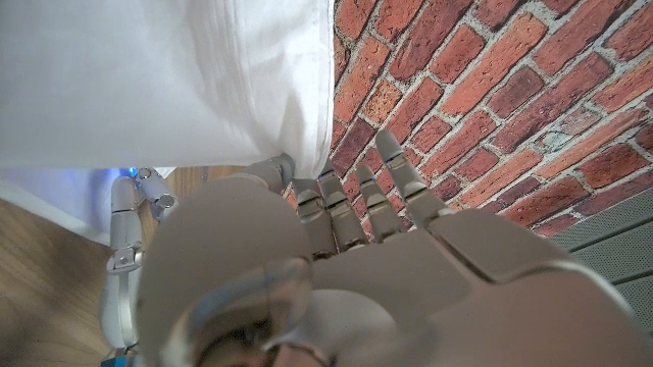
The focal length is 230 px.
Query: Please report the distance between the lens and point [494, 209].
A. 417 mm
B. 620 mm
Result: B.
Query: What depth does the camera see point [120, 256] at?
A. 261 mm
B. 185 mm
Result: B.
Query: Identify the one closer to the camera: point [511, 103] or point [457, 179].
A. point [511, 103]
B. point [457, 179]
Result: A.
Query: Distance of point [585, 52] from camera < 890 mm?
A. No
B. Yes
Result: B.
Query: Give the depth of point [531, 151] relative to the camera.
A. 310 mm
B. 503 mm
Result: B.
Query: From where this photo was taken, how far away is point [549, 47]?
A. 393 mm
B. 728 mm
C. 1350 mm
Result: A.
Query: Between point [511, 103] and point [585, 52], what's the distance?
A. 110 mm
B. 66 mm
Result: A.
